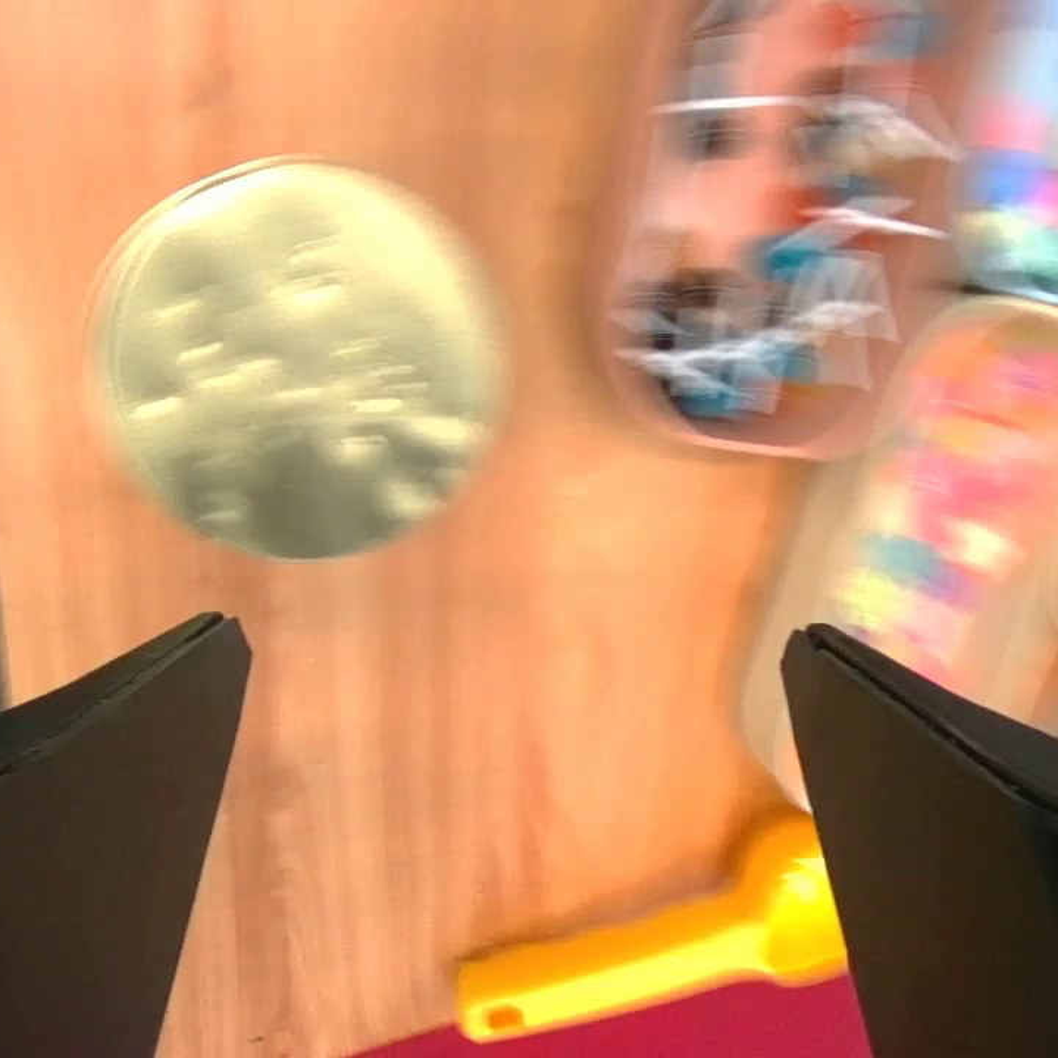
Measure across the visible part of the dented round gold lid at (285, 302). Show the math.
Physical span ≈ 8.3 cm
Edges: (251, 164), (348, 553)
Apparent span = sqrt((348 - 251)^2 + (553 - 164)^2) = 401 px
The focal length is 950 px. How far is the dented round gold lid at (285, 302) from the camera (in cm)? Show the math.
Distance from the camera = focal length * physical span / apparent span = 950 * 8.3 / 401 = 19.7 cm
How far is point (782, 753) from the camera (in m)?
0.33
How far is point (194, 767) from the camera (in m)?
0.13
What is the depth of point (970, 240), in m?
0.28
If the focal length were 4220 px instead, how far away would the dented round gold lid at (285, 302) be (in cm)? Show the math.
Distance from the camera = focal length * physical span / apparent span = 4220 * 8.3 / 401 = 87.3 cm
